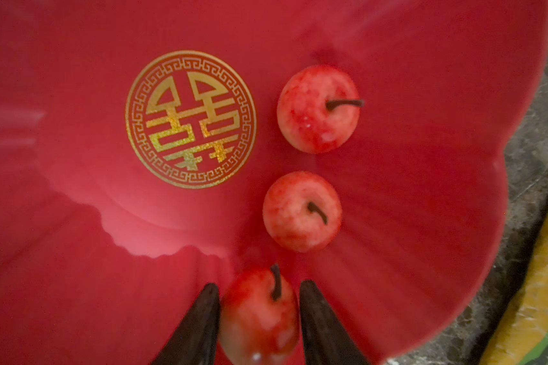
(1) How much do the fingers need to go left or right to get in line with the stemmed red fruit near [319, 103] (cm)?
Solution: 2.3 cm right
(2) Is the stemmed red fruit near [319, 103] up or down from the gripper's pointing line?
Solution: Up
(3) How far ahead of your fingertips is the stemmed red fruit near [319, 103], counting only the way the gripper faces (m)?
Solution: Approx. 0.024 m
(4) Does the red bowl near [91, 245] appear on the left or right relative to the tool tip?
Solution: Left
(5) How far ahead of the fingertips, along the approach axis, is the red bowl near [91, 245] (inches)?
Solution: Approx. 0.4 in
